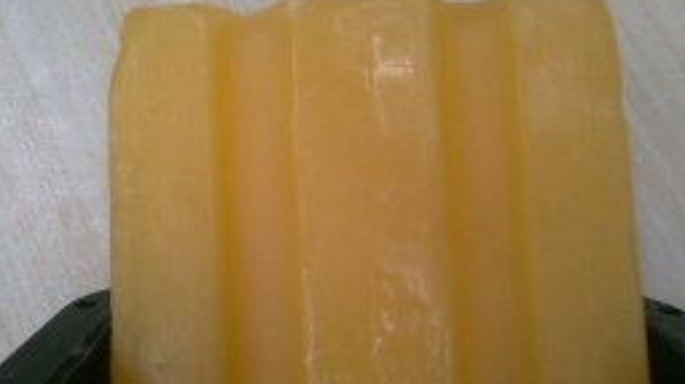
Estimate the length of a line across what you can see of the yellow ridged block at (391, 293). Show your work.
True size ≈ 6.5 cm
Edge pixels: (113, 297), (637, 291)
Size in the image = √((637 - 113)² + (297 - 291)²) = 524 px
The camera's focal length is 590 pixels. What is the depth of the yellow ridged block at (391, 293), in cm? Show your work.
Distance from the camera = focal length × true size / size in the image = 590 × 6.5 / 524 = 7.3 cm
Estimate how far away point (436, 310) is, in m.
0.077
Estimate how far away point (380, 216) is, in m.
0.077
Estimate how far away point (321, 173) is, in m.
0.078
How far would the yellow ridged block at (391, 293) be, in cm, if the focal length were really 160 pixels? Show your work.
Distance from the camera = focal length × true size / size in the image = 160 × 6.5 / 524 = 2.0 cm
